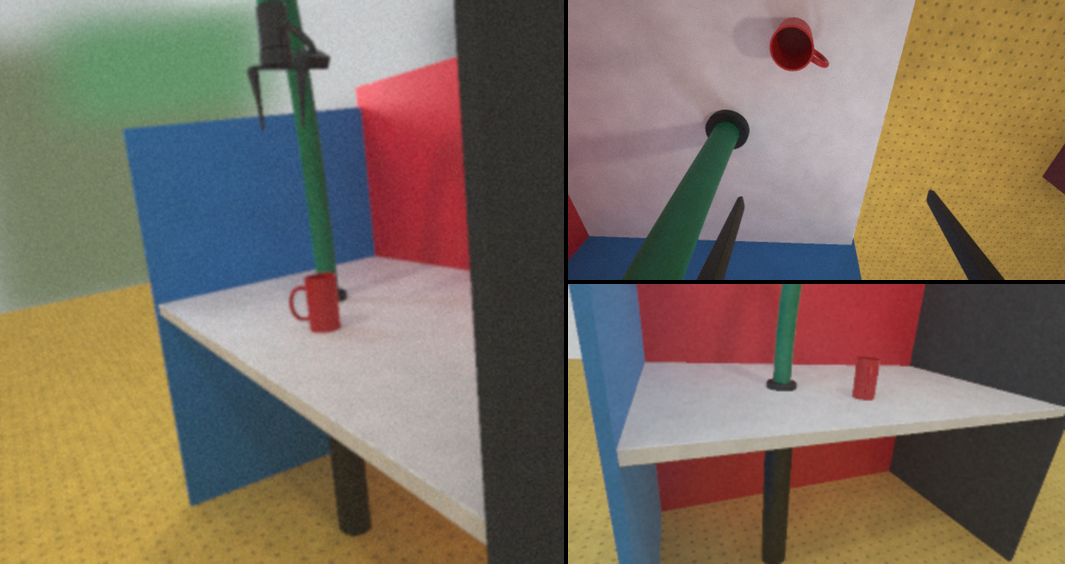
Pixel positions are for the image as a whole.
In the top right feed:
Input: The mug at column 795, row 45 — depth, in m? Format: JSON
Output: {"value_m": 0.480}
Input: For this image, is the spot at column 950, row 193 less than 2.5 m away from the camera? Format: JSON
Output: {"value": true}
